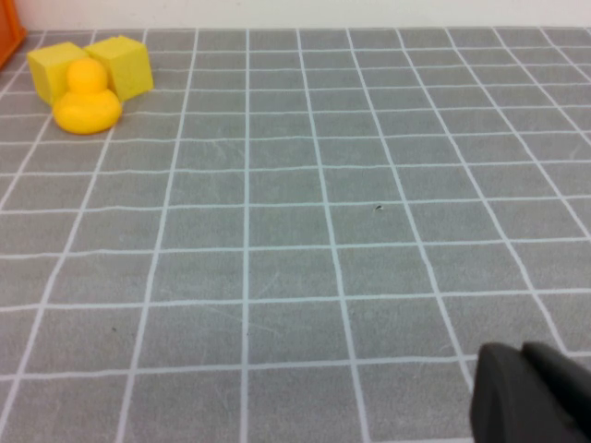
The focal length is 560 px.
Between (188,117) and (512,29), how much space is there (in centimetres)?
36.5

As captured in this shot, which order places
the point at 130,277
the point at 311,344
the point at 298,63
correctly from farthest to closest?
the point at 298,63 > the point at 130,277 > the point at 311,344

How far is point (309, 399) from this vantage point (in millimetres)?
249

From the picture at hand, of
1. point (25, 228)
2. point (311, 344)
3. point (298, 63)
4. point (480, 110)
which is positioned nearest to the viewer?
point (311, 344)

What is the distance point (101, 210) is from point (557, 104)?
1.203ft

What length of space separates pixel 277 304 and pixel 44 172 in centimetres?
19.4

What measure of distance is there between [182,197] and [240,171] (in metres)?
0.05

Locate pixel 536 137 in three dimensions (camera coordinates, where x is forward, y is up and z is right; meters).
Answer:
(0.425, 0.072, 0.182)

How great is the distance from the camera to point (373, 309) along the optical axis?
0.29 m

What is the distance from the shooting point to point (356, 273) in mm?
309

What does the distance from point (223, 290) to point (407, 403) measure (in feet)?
0.36

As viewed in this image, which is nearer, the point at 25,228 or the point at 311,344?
the point at 311,344

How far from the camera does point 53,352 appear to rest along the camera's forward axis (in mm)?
263

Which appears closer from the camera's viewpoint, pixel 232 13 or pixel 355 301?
pixel 355 301

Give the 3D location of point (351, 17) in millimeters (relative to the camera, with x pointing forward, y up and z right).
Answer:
(572, 220, 58)

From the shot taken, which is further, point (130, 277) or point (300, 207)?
point (300, 207)

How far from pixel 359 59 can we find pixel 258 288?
30.8cm

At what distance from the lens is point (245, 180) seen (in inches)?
14.66

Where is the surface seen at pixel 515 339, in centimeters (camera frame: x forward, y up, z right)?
(27.8, -5.2, 10.9)

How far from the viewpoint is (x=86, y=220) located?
1.106 ft

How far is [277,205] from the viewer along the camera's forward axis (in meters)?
0.35

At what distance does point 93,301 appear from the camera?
0.29 meters

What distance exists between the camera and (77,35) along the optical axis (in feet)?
1.79
